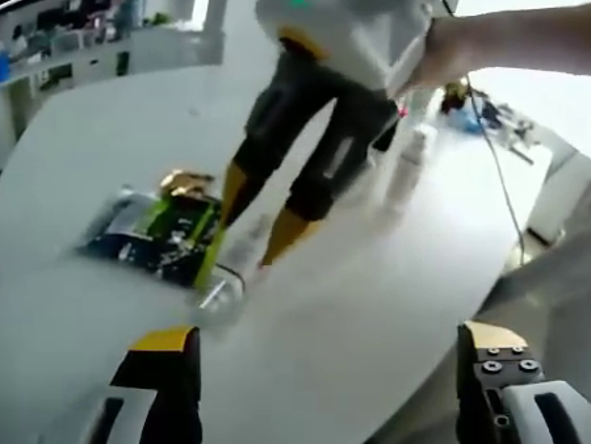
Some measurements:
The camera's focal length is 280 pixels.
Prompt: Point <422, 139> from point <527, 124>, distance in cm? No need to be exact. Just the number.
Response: 143

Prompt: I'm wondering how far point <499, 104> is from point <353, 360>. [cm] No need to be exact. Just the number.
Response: 165

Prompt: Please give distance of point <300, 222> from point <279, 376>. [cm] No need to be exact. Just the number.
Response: 11

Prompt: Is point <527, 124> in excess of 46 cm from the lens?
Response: Yep

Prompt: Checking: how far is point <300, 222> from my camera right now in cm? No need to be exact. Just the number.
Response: 17

